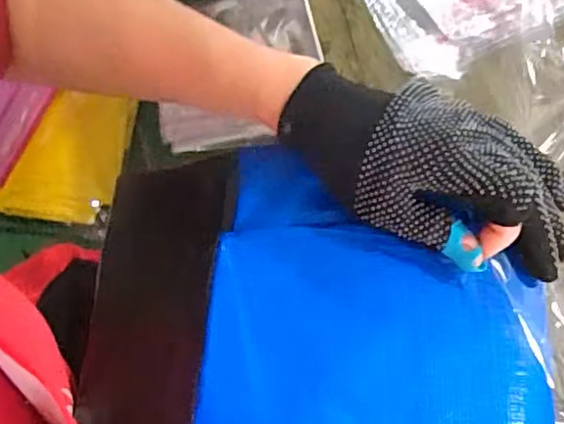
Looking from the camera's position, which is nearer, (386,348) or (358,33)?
(386,348)

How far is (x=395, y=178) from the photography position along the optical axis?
0.316 m

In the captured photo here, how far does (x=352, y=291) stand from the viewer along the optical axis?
33.8 cm

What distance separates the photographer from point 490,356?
31.5 cm

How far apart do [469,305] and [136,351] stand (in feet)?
0.659

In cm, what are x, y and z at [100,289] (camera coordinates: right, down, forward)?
(-11.6, 5.0, 40.5)

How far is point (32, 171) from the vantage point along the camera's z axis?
898mm

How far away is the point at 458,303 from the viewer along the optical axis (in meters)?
0.326

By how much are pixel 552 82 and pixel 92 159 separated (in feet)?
2.243

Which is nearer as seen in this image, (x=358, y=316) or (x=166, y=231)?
(x=358, y=316)

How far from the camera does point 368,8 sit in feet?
1.571

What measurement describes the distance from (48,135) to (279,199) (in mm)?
646

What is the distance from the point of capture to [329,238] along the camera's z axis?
350mm

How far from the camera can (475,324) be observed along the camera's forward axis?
12.65 inches

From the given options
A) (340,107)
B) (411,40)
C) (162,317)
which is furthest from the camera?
(411,40)

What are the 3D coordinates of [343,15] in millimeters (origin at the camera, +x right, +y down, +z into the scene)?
(47, -149, 495)

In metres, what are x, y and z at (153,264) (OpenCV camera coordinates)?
(-0.082, 0.035, 0.408)

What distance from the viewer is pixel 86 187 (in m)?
0.910

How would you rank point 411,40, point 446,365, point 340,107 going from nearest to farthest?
point 446,365, point 340,107, point 411,40

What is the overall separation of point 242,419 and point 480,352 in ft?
0.419

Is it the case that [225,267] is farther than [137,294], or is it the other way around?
[137,294]

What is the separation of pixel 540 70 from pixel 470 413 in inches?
8.31

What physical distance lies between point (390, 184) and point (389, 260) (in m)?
0.045
